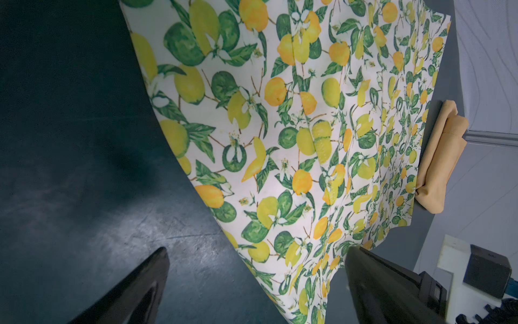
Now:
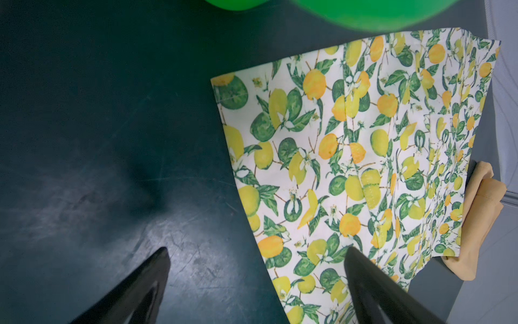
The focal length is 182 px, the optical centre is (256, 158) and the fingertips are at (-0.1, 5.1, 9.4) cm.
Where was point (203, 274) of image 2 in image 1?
[169, 223]
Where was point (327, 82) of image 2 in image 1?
[270, 14]
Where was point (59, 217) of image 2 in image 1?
out of view
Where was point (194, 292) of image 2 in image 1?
[163, 242]
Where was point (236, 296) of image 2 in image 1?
[213, 244]
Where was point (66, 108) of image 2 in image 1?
out of view
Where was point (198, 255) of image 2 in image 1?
[160, 204]
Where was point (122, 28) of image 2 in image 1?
out of view
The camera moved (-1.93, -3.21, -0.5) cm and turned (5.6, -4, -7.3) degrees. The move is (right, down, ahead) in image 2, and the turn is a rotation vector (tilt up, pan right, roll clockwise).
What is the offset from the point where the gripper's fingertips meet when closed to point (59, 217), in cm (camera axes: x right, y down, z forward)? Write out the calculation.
Same point in image 1: out of view, so can't triangulate
Depth by eye ~ 9.2 cm
Right of the camera ~ -10.1 cm
Down from the camera ~ 2.8 cm
From the fingertips = (right, down, depth) - fingertips = (-10.1, 2.8, 9.2) - (-0.1, 5.1, 9.4) = (-10.0, -2.3, -0.2) cm
Would closing now pinch that exact spot? no
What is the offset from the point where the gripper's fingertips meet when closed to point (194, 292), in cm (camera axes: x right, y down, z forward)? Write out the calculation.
Same point in image 1: (163, 242)
Lens distortion: small
Without the rotation = (163, 242) rotated by (-5.6, 4, 7.3) degrees = (164, 249)
Shift in y = 249 - 292 = -43 px
Pixels from centre = 249 - 158 = 91 px
Depth = (focal length * move down - pixels from centre * move ahead) / shift = (182 * (-3.21) - 91 * (-0.5)) / (-43) = (-584.22 - (-45.5)) / (-43) = -538.72 / (-43) = 12.5 cm
Right of the camera ~ -4.3 cm
Down from the camera ~ 8.6 cm
From the fingertips = (right, down, depth) - fingertips = (-4.3, 8.6, 12.5) - (-0.1, 5.1, 9.4) = (-4.2, 3.5, 3.1) cm
Would closing now pinch that exact spot? no
